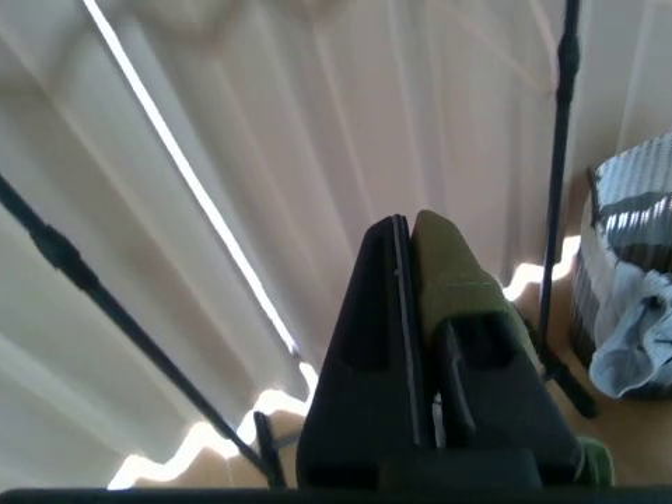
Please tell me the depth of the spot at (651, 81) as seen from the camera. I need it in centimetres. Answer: I'd say 88.2 centimetres.
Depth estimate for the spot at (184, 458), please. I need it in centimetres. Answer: That's 125.4 centimetres.
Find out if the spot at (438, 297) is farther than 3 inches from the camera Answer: yes
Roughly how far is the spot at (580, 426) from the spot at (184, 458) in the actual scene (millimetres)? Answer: Roughly 1015 millimetres in a straight line.
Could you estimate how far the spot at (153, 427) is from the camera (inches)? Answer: It's 45.9 inches away.
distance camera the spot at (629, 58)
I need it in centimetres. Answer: Its depth is about 82.8 centimetres.
